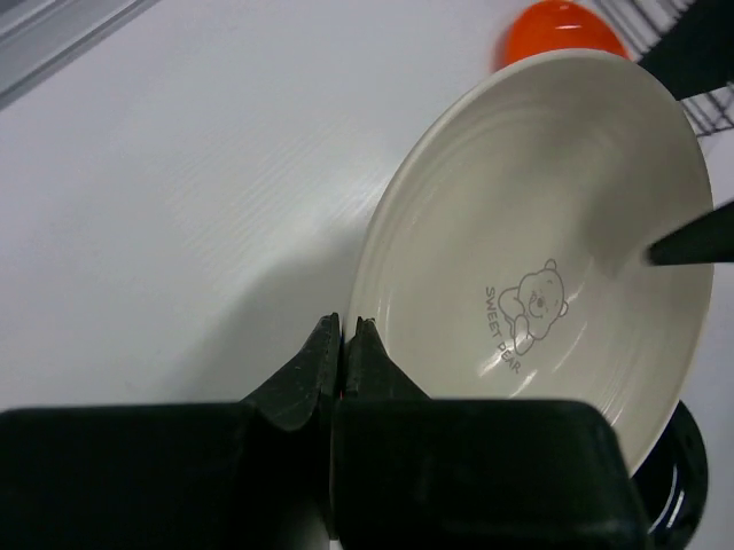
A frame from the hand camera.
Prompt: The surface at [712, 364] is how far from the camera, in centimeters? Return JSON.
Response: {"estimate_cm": 43.8}

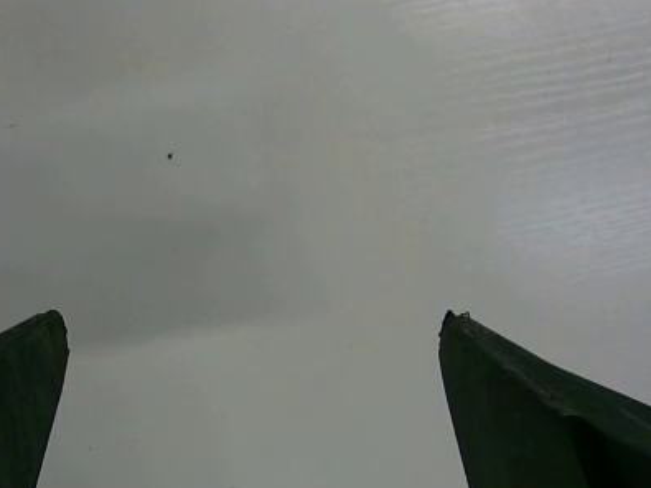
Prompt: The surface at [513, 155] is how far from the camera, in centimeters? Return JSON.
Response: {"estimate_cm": 26.9}

